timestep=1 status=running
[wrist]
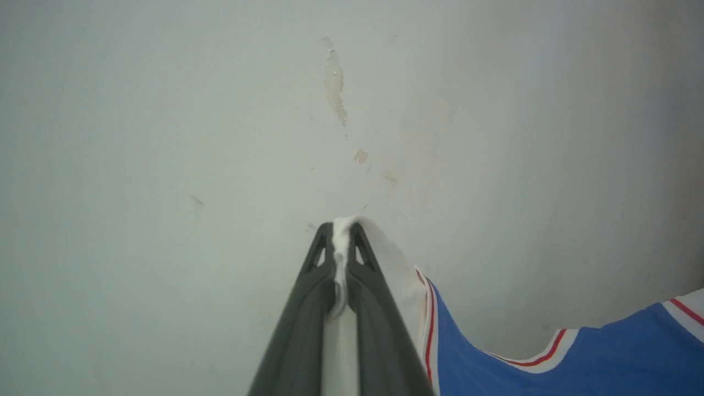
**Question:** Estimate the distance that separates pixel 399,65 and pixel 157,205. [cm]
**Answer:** The 3D distance between pixel 399,65 and pixel 157,205 comes to 33.4 cm.

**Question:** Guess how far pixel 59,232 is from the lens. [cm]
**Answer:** The distance from the camera to pixel 59,232 is 28.2 cm.

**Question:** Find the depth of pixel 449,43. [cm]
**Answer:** Pixel 449,43 lies at roughly 36.0 cm from the camera.

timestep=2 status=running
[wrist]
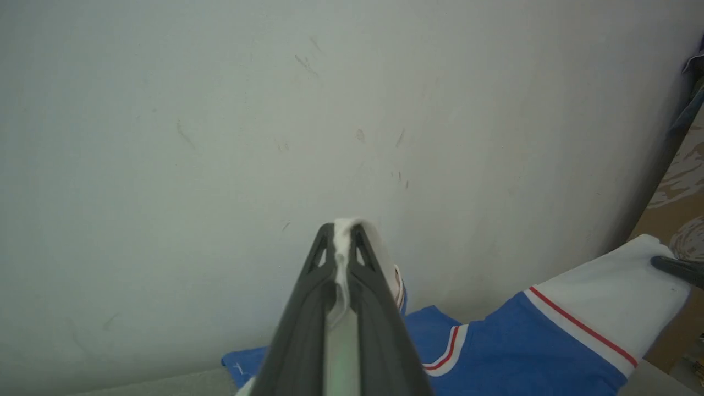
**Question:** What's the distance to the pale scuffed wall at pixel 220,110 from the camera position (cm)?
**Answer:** The range from the camera to the pale scuffed wall at pixel 220,110 is 28.4 cm.

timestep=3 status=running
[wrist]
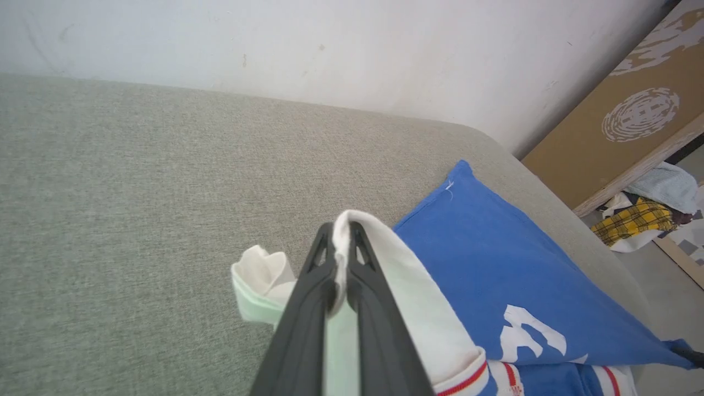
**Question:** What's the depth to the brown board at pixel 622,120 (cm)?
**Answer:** From the viewpoint of this photo, the brown board at pixel 622,120 is 78.1 cm away.

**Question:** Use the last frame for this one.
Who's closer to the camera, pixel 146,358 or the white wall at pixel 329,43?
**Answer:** Comparing how far pixel 146,358 and the white wall at pixel 329,43 are from the camera, the nearer is pixel 146,358.

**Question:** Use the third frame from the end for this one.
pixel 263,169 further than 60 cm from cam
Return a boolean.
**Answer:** False

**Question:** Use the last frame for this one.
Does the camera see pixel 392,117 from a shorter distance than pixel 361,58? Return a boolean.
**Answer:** True

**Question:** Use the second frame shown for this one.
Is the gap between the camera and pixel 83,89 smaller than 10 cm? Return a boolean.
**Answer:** False

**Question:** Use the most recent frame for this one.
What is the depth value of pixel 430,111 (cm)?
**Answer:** Pixel 430,111 sits 71.2 cm from the camera.

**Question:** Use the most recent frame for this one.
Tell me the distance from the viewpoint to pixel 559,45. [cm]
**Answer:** The scene depth at pixel 559,45 is 70.0 cm.

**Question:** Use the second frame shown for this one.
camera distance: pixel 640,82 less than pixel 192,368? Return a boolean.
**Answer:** False

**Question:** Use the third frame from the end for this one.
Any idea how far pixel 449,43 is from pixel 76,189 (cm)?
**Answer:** Measured point to point, pixel 449,43 and pixel 76,189 are 47.4 cm apart.

